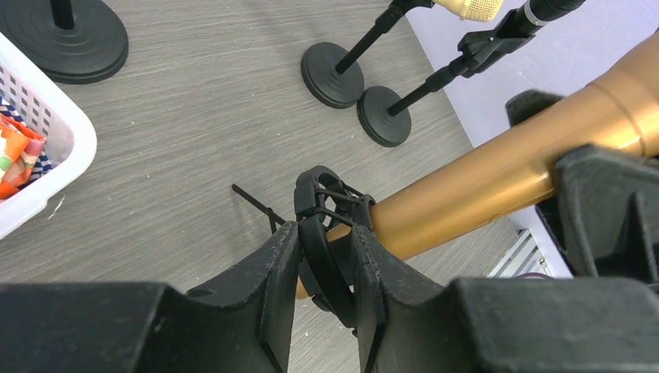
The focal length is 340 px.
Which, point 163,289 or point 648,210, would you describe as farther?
point 648,210

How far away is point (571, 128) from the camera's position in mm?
128

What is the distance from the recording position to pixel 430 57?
0.718m

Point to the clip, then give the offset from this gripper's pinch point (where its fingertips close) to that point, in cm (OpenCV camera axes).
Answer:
[322, 203], offset (-0.1, -1.1, 1.0)

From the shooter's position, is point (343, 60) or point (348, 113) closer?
point (343, 60)

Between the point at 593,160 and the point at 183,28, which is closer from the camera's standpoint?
the point at 593,160

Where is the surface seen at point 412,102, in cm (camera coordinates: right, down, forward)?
(13.0, -13.4, 52.4)

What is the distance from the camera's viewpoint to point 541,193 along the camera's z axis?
0.442 feet

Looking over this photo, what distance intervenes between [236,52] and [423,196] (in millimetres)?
395

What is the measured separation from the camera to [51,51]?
1.076 feet

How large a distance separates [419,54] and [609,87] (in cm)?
61.8

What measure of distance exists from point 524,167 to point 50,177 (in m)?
0.287

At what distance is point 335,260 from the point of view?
0.494ft

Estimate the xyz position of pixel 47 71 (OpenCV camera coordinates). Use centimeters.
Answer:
(-27.8, -11.6, 32.8)

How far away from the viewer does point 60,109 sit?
247 millimetres

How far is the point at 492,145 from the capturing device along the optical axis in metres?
0.147

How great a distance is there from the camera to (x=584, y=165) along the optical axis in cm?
11.8

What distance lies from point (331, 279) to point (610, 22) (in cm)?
63.1
